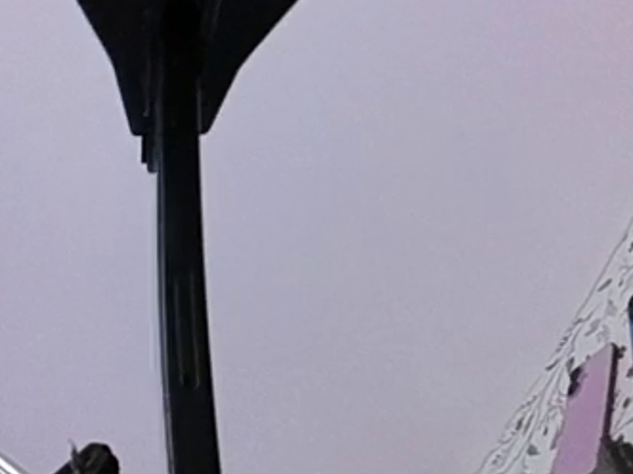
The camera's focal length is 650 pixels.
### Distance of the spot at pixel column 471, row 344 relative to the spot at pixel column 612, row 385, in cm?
20.1

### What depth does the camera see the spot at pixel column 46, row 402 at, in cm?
77.7

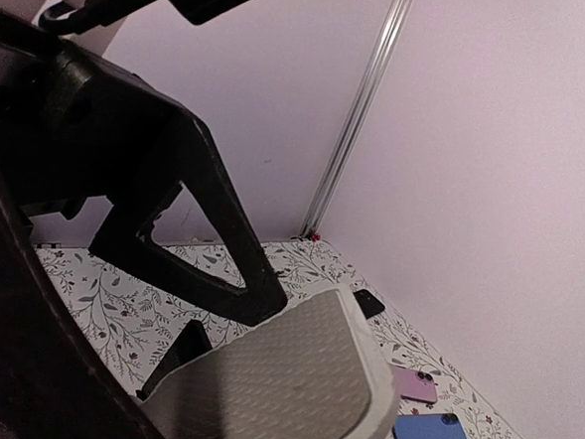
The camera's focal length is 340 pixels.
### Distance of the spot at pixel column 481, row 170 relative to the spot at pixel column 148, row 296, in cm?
64.5

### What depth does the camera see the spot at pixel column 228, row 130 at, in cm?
66.9

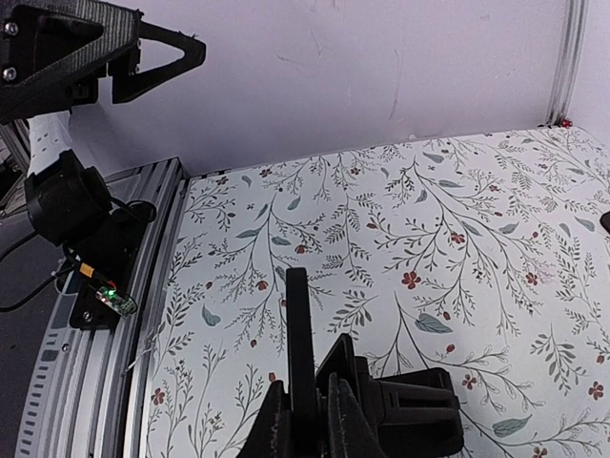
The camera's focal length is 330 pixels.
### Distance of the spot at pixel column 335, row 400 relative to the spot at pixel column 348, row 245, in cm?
25.8

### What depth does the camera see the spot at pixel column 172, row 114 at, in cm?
46.8

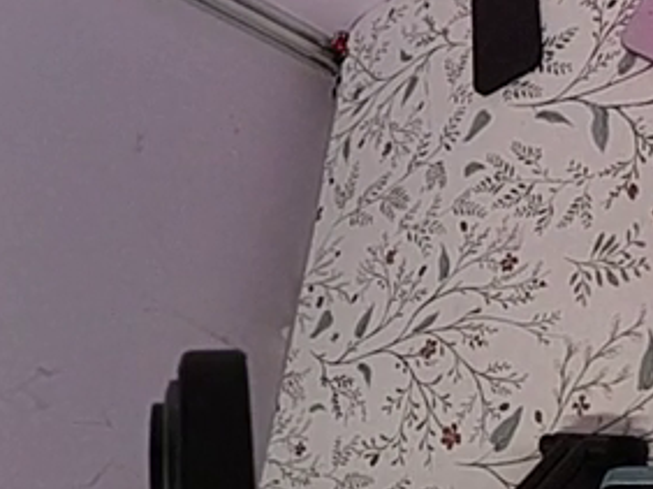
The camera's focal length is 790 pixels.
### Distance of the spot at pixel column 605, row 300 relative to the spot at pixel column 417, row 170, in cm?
24.7

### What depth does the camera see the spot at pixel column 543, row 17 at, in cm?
59.8

